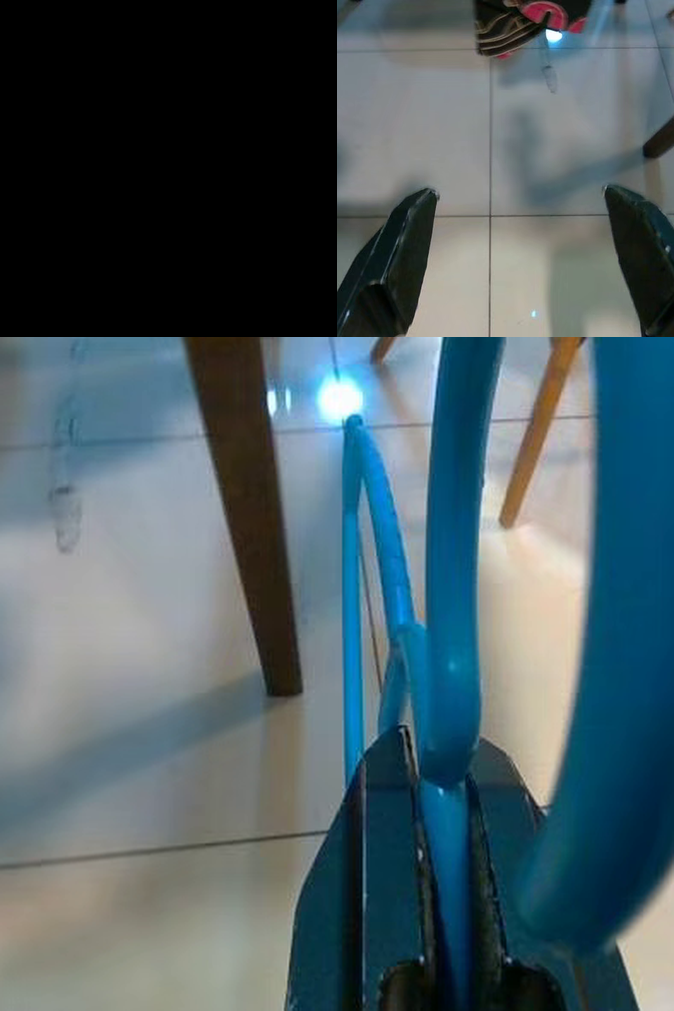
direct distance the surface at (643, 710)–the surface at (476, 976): 35 mm
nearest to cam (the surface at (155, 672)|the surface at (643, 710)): The surface at (643, 710)
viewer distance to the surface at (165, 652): 845 mm
